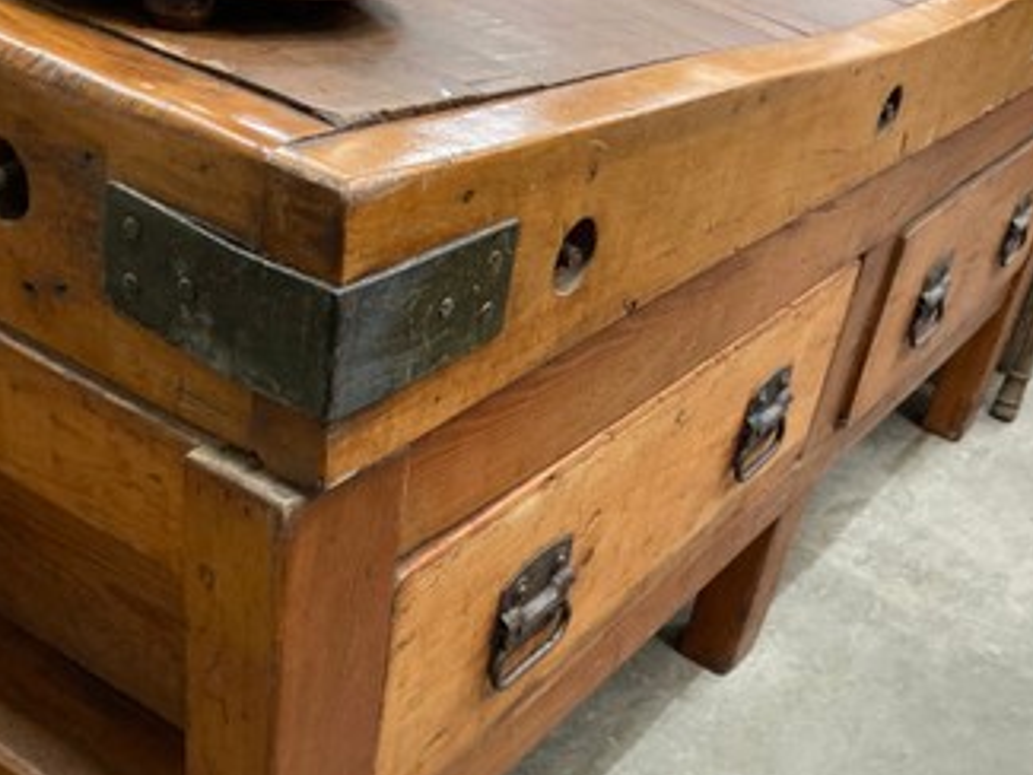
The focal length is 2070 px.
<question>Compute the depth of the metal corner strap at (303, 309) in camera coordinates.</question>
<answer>1304 mm from the camera.</answer>
